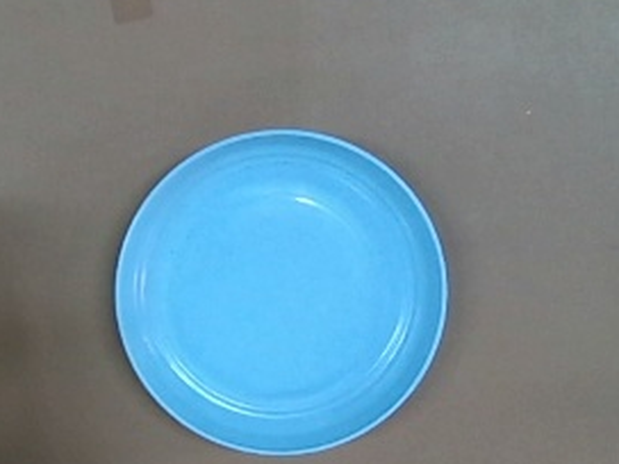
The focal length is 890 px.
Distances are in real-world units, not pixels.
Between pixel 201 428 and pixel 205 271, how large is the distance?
0.098 m

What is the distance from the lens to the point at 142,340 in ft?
1.752

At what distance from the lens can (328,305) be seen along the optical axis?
0.552m

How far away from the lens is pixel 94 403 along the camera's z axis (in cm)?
55.3

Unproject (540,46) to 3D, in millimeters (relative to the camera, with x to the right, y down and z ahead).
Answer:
(134, -109, 559)

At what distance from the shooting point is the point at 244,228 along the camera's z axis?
1.782ft

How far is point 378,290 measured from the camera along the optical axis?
1.812ft

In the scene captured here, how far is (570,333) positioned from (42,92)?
36.1 cm

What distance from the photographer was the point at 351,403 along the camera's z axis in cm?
55.3

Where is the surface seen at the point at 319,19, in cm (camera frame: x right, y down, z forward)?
(0.4, -12.6, 54.5)

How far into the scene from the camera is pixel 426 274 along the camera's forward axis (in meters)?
0.547

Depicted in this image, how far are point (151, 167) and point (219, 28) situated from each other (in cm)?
9.3

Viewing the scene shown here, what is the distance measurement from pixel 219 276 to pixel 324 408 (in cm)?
10.6

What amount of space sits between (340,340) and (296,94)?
15.3 centimetres

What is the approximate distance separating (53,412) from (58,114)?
191mm

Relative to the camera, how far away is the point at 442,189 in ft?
1.841

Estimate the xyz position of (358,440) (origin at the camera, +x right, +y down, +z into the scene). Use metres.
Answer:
(0.031, 0.134, 0.570)

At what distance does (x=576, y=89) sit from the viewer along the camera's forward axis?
0.563 m
